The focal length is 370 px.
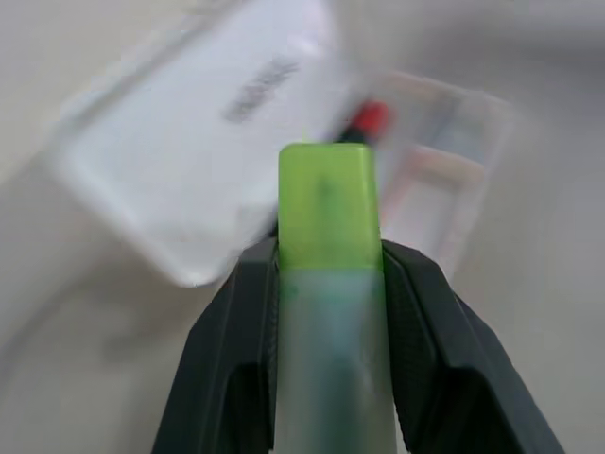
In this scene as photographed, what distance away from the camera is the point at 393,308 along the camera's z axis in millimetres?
79

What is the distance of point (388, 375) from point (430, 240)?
0.456 ft

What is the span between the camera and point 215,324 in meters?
0.065

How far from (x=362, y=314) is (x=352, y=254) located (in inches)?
0.54

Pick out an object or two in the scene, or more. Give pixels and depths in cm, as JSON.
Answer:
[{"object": "green-capped marker", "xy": [327, 227], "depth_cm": 8.8}]

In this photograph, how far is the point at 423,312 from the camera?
6.5 cm

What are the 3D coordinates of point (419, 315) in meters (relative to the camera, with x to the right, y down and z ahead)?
(0.020, 0.015, 0.065)

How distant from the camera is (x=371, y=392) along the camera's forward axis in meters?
0.076

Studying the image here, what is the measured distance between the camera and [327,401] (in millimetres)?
76

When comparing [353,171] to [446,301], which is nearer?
[446,301]

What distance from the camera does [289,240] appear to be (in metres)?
0.089

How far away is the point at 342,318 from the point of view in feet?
0.264

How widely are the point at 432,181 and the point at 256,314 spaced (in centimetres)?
19.3

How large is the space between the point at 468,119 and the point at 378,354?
0.225 metres

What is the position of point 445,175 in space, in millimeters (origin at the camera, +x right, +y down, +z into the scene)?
(90, -33, 232)

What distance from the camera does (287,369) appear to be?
80 mm

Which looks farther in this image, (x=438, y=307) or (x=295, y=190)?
(x=295, y=190)
